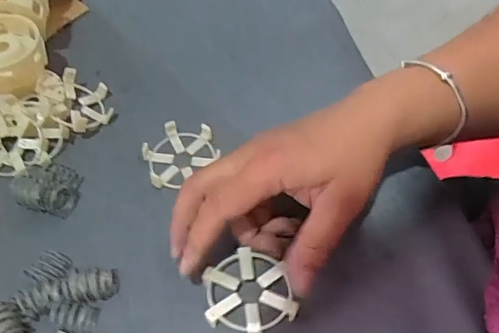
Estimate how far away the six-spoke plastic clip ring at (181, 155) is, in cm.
39.7
